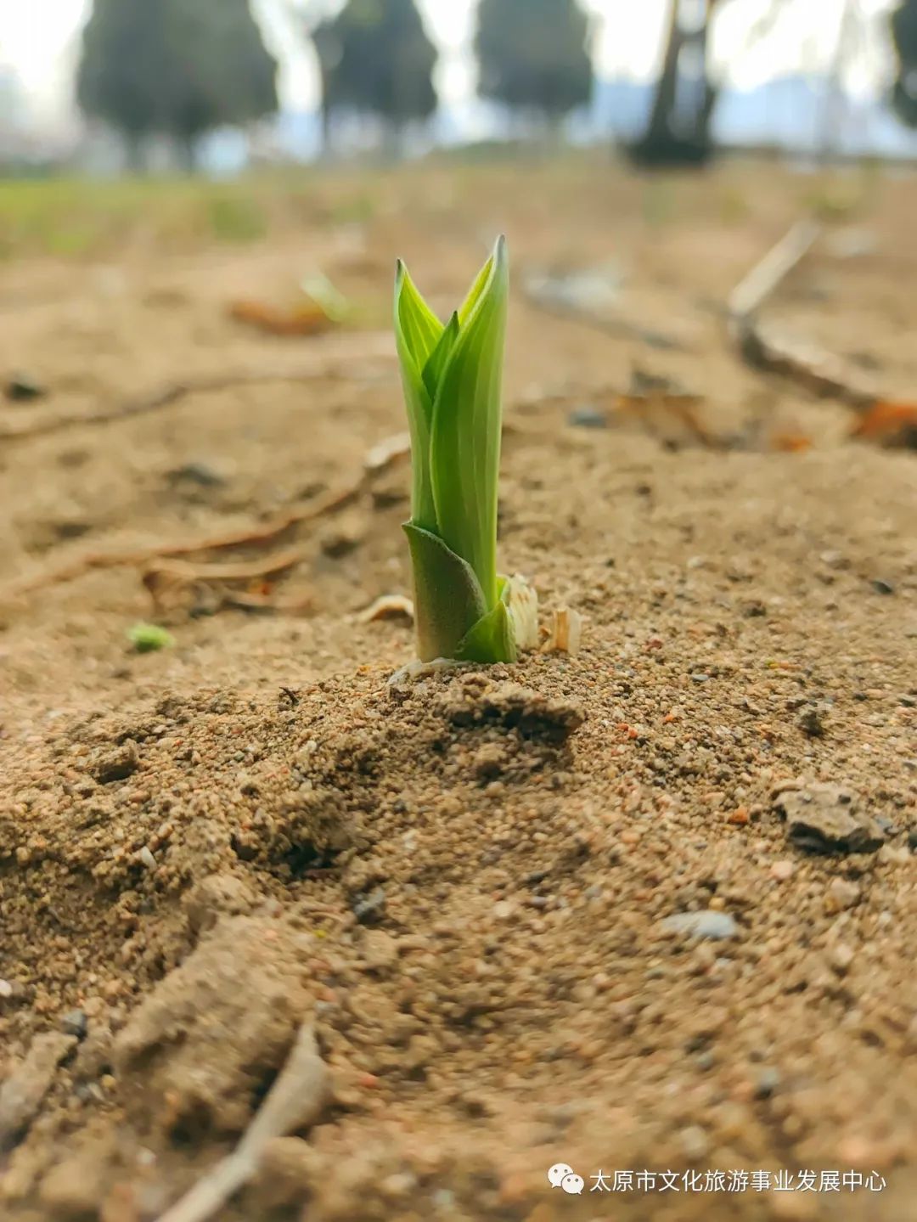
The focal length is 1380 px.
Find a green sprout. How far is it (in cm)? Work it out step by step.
Location: (457, 470)
Opposite edges: (468, 660), (497, 242)
Size in the image = sqrt((497 - 468)^2 + (660 - 242)^2) = 419 px
Actual size ≈ 6.0 cm
Distance from the camera = focal length * actual size / size in the image = 1380 * 6.0 / 419 = 19.8 cm
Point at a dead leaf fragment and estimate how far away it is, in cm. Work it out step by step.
Location: (280, 318)
Opposite edges: (228, 312), (332, 324)
Size in the image = sqrt((332 - 228)^2 + (324 - 312)^2) = 105 px
Actual size ≈ 4.3 cm
Distance from the camera = focal length * actual size / size in the image = 1380 * 4.3 / 105 = 56.5 cm
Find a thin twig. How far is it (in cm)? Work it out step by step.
Location: (784, 346)
Opposite edges: (760, 263), (855, 409)
Size in the image = sqrt((855 - 760)^2 + (409 - 263)^2) = 174 px
Actual size ≈ 6.4 cm
Distance from the camera = focal length * actual size / size in the image = 1380 * 6.4 / 174 = 50.8 cm
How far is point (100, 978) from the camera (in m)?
0.183
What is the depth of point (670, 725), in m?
0.206
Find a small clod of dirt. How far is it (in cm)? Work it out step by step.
Location: (828, 820)
Opposite edges: (775, 799), (884, 841)
Size in the image = sqrt((884 - 775)^2 + (841 - 799)^2) = 117 px
Actual size ≈ 1.6 cm
Distance from the camera = focal length * actual size / size in the image = 1380 * 1.6 / 117 = 18.9 cm
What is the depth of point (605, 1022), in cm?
16.8
